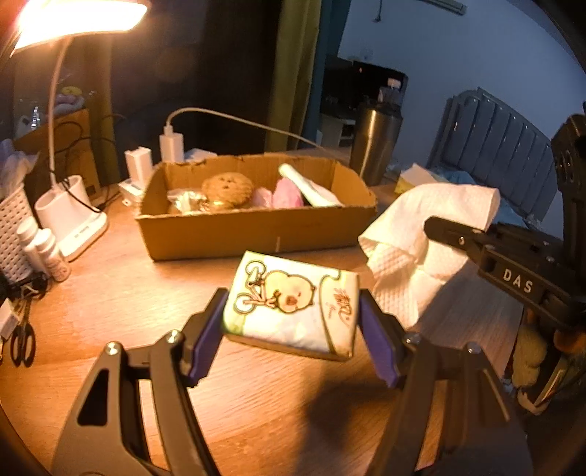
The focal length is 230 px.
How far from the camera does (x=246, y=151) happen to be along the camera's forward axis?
0.99m

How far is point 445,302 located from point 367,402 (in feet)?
0.54

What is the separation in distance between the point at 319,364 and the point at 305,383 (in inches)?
0.83

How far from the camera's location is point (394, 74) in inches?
49.19

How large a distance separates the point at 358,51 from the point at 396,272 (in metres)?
2.10

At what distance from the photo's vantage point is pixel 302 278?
109 millimetres

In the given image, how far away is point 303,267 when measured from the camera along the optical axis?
0.371 ft

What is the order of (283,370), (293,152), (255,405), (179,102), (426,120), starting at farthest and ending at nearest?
1. (426,120)
2. (179,102)
3. (293,152)
4. (283,370)
5. (255,405)

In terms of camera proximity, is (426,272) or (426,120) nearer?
(426,272)

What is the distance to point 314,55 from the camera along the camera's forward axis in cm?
75.6

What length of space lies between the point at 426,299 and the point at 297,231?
143 mm

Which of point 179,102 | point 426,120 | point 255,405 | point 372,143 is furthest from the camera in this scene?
point 426,120

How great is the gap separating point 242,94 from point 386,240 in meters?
0.89

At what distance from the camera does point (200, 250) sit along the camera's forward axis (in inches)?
8.86

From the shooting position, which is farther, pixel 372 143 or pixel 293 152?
pixel 293 152

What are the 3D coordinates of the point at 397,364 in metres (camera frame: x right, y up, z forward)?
(0.038, -0.046, 0.064)

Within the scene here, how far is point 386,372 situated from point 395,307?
107mm

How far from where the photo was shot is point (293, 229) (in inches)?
9.04

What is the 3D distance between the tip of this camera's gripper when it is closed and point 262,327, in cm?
4.0

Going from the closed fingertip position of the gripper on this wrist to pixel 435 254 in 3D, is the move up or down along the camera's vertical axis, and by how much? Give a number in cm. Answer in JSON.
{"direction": "up", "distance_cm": 2.0}

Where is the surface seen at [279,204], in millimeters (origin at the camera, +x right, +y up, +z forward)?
(-13, 36, 246)

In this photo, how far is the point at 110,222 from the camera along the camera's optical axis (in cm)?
25.5

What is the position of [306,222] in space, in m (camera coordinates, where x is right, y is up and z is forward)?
(0.015, 0.014, 0.226)

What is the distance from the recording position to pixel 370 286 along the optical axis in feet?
0.78

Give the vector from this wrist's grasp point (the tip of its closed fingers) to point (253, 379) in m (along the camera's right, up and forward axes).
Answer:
(-0.030, -0.078, 0.018)

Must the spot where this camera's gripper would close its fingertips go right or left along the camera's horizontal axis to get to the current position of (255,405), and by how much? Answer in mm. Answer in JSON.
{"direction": "left", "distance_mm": 27}

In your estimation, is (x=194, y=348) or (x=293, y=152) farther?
(x=293, y=152)
